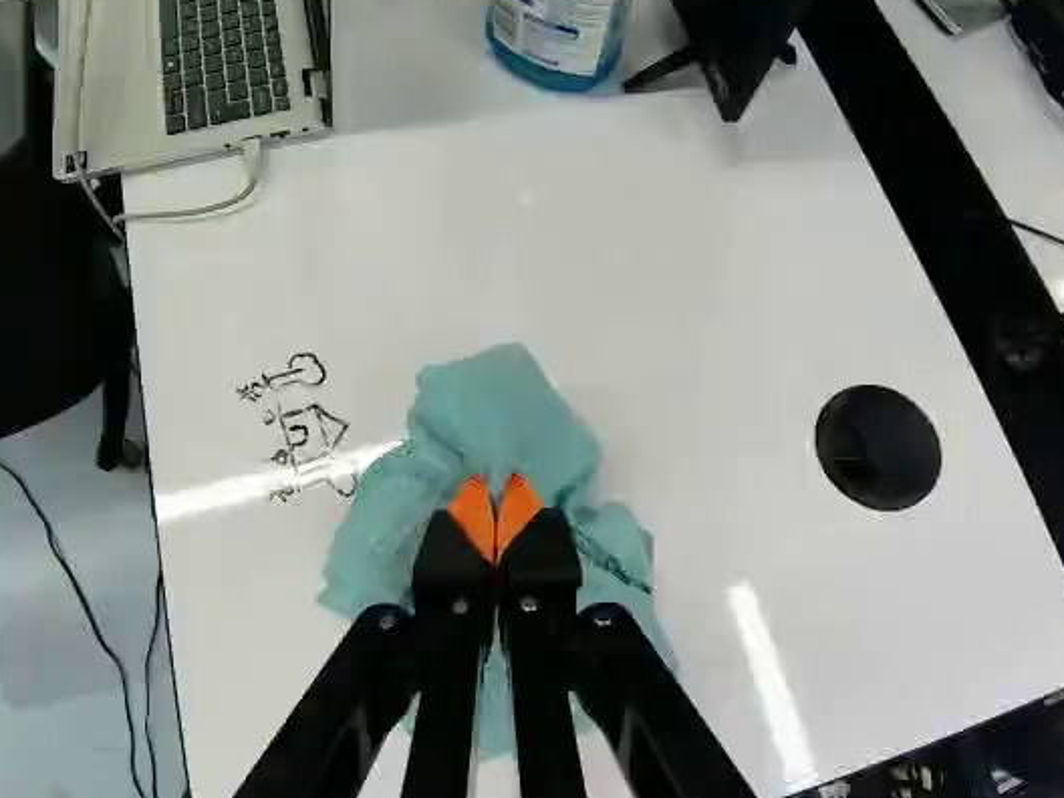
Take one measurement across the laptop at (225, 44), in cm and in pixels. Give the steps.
True size ≈ 22.5 cm
Endpoints: (61, 44), (327, 44)
Size in pixels = 327 − 61 = 266 px
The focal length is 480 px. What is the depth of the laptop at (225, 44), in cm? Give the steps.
Depth = focal length × true size ÷ size in pixels = 480 × 22.5 ÷ 266 = 40.6 cm
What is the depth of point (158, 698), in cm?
100.1
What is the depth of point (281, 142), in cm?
39.3
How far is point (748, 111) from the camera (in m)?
0.407
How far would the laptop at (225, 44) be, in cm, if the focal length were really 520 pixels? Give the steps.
Depth = focal length × true size ÷ size in pixels = 520 × 22.5 ÷ 266 = 44.0 cm
